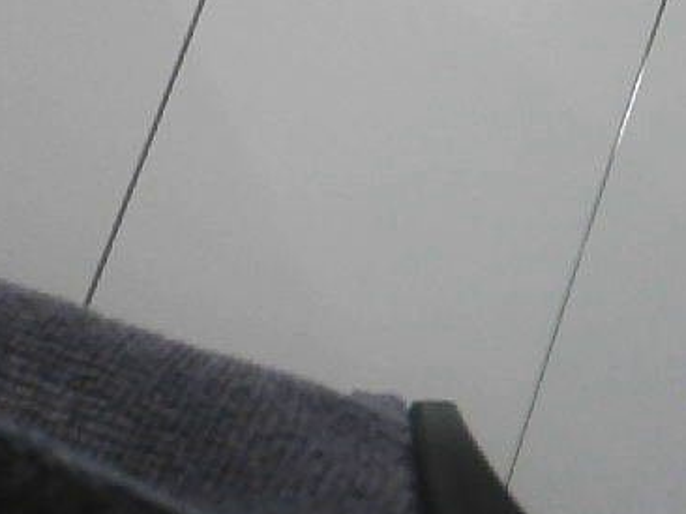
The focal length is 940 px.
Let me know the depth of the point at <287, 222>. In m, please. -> Maybe 0.582 m.
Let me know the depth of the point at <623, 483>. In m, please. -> Maybe 0.560 m.
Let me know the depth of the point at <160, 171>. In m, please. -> Maybe 0.592 m.
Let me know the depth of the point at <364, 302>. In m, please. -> Maybe 0.576 m.
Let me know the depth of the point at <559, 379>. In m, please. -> Maybe 0.565 m.
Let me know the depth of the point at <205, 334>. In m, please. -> Maybe 0.587 m.
